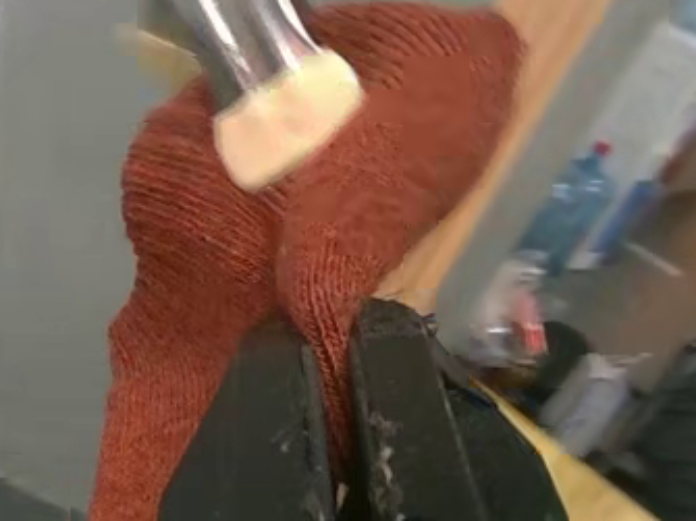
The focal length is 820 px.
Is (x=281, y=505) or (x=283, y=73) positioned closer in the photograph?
(x=281, y=505)

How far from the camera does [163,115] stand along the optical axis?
0.13 m

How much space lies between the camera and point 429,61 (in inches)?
4.79

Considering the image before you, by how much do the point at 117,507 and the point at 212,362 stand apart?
23 millimetres

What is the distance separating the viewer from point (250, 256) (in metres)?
0.11

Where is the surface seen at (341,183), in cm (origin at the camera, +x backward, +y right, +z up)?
(-10.7, -0.1, 1.0)

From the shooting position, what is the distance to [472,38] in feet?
0.42

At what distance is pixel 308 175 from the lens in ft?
0.36

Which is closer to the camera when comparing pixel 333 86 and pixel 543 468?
pixel 543 468

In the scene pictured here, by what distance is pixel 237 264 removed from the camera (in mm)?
110

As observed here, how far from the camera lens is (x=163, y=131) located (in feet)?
0.41

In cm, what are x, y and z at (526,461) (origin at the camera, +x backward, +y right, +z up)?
(-7.3, 1.6, -1.8)

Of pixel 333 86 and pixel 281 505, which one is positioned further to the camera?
pixel 333 86

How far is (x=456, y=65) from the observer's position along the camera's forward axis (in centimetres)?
12.3

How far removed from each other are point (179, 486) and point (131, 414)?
5.0 cm

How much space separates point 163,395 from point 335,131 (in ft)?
0.14
